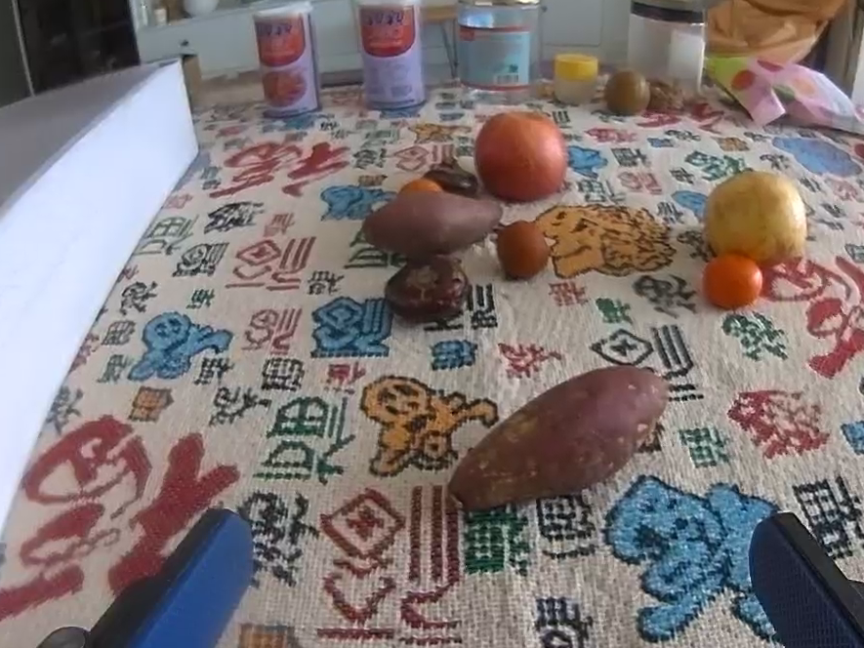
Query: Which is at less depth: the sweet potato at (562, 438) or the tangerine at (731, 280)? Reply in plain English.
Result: Going with the sweet potato.
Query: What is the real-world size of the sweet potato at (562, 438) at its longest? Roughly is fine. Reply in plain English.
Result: That's around 9 centimeters.
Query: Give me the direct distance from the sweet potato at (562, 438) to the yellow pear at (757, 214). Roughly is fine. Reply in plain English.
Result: Roughly 19 centimeters in a straight line.
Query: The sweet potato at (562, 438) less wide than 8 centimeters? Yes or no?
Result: yes
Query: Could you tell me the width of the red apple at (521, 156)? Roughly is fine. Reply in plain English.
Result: 6 centimeters wide.
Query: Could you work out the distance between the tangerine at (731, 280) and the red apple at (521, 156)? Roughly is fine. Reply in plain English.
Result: Best guess: 16 centimeters.
